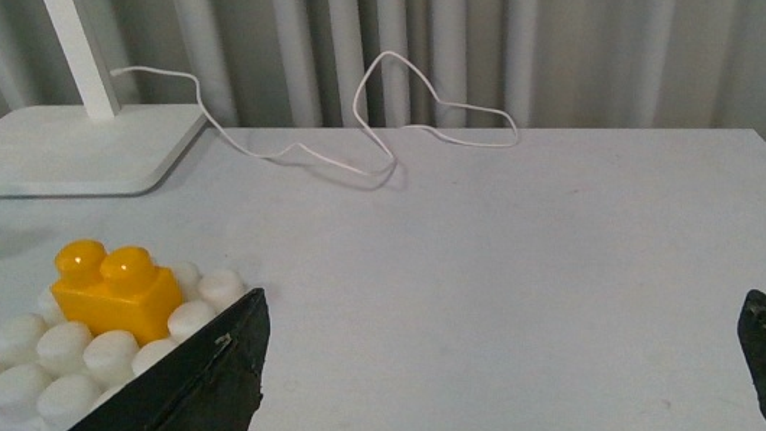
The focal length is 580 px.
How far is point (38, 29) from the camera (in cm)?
61.8
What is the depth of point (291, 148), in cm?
56.6
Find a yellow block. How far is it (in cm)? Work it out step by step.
Location: (106, 291)
Opposite edges: (107, 330), (125, 248)
Apparent span = sqrt((125 - 107)^2 + (330 - 248)^2) = 84 px
True span: about 4.8 cm
Distance from the camera = focal length * true span / apparent span = 580 * 4.8 / 84 = 33.1 cm
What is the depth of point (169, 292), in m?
0.34
